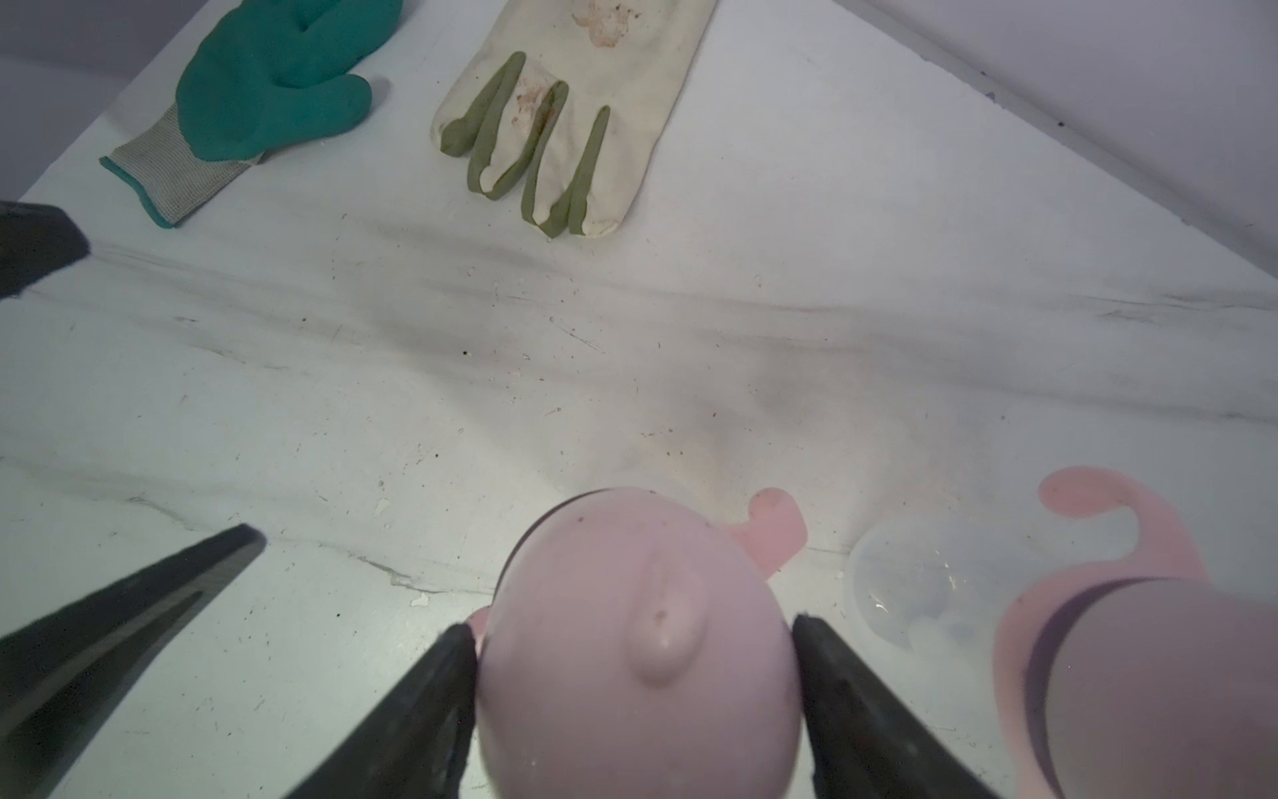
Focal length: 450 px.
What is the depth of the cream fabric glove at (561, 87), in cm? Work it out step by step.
Physical size ≈ 13.5 cm
Edge pixels: (477, 52), (661, 130)
Apparent size = √((661 − 477)² + (130 − 52)²) = 200 px
Depth = focal length × physical size / apparent size = 450 × 13.5 / 200 = 30.4 cm
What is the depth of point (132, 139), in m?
0.31
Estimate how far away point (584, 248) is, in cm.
28.2
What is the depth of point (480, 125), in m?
0.29
